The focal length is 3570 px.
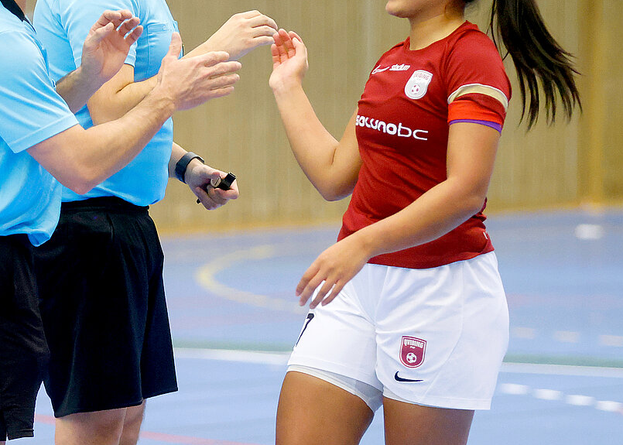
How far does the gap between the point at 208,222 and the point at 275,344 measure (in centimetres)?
1398

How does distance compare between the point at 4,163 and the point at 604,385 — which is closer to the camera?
the point at 4,163

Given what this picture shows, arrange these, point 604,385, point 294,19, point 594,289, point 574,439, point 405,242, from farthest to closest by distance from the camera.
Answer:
1. point 294,19
2. point 594,289
3. point 604,385
4. point 574,439
5. point 405,242

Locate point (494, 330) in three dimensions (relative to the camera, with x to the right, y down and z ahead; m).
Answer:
(0.40, 0.24, 7.89)

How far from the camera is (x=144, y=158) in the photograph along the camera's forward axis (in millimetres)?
8476

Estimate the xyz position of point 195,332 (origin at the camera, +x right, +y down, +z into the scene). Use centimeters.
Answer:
(-67, 64, 2067)

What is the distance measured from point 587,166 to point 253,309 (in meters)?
15.5

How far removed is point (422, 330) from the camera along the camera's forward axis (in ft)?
25.3

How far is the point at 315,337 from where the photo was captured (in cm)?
791

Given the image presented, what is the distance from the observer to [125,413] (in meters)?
8.56

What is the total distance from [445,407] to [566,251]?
70.3ft

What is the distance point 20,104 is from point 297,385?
0.95 m

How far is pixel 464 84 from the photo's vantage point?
7708 millimetres

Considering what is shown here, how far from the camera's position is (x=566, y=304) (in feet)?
75.3

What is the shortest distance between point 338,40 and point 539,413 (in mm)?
18793

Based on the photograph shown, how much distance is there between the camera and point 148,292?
857 centimetres

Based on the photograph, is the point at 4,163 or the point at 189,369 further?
the point at 189,369

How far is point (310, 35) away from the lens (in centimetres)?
3397

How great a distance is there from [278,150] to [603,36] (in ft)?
17.2

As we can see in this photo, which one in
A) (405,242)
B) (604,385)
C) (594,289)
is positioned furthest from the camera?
(594,289)

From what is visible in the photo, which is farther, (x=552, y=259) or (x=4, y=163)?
(x=552, y=259)

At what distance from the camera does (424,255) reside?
7.83 meters

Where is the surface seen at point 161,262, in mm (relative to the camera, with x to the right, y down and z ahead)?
(-368, 99, 8753)
